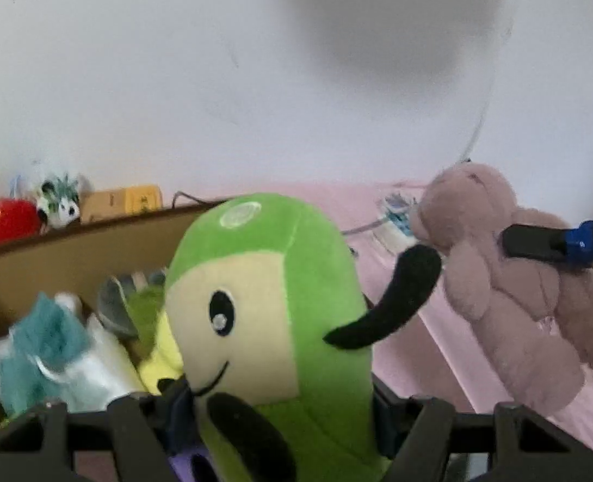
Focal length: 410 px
(1) In terms of distance from the camera, by what margin does the spot at pixel x=449, y=11 exceed the spot at pixel x=55, y=84? Roughly is fine. Tell me briefly.
Solution: Just about 14 cm.
(2) Give the depth of the spot at pixel x=566, y=102 relative to the camera. Roughly is fine. Tell me briefly.
Solution: Somewhere near 82 cm.
(3) How far is the spot at pixel x=26, y=189 from where the picture was taken? Roughly is fine. Tell me briefly.
Solution: Looks like 47 cm.
(4) distance camera the spot at pixel x=397, y=340
Roughly is fine. Tell me briefly.
Solution: The depth is 43 cm.
(5) The spot at pixel x=346, y=113 — depth? Roughly is fine. Tell me briefly.
Solution: The spot at pixel x=346, y=113 sits about 66 cm away.
(6) Taking 40 cm as the threshold, is the spot at pixel x=173, y=148 beyond it from the camera? True or false?
Solution: True.
